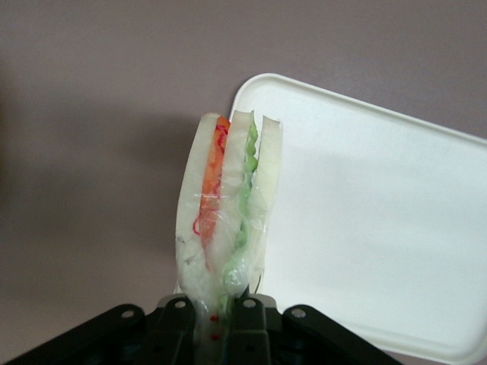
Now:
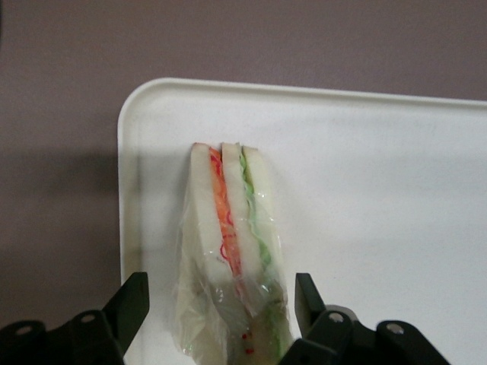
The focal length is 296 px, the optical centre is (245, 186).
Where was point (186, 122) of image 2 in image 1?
[277, 105]
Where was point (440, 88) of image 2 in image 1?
[459, 124]
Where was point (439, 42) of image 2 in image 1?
[467, 91]
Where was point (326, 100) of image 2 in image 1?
[376, 113]
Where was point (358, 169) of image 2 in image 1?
[384, 167]
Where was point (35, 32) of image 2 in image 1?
[198, 23]
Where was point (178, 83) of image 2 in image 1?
[280, 78]
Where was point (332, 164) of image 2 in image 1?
[367, 158]
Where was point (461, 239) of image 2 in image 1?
[444, 235]
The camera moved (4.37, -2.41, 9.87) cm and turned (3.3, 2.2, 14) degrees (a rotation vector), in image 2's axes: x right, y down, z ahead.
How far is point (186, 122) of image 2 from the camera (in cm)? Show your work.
Match in image 1: (277, 105)
Lens distortion: small
With the camera's turn undone = (277, 105) rotated by (-3.3, -2.2, -14) degrees = (247, 119)
Shift in x = 247 − 186 = 61 px
Pixels from centre = 247 − 245 = 2 px
Depth = (focal length × move right − pixels from centre × move ahead) / shift = (296 × 4.37 − 2 × 9.87) / 61 = (1293.52 − 19.74) / 61 = 1273.78 / 61 = 20.9 cm
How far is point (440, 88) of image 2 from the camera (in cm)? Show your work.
Match in image 1: (459, 124)
Lens distortion: small
With the camera's turn undone = (459, 124) rotated by (-3.3, -2.2, -14) degrees = (421, 96)
Shift in x = 421 − 440 = -19 px
Pixels from centre = 421 − 245 = 176 px
Depth = (focal length × move right − pixels from centre × move ahead) / shift = (296 × 4.37 − 176 × 9.87) / (-19) = (1293.52 − 1737.12) / (-19) = -443.6 / (-19) = 23.3 cm
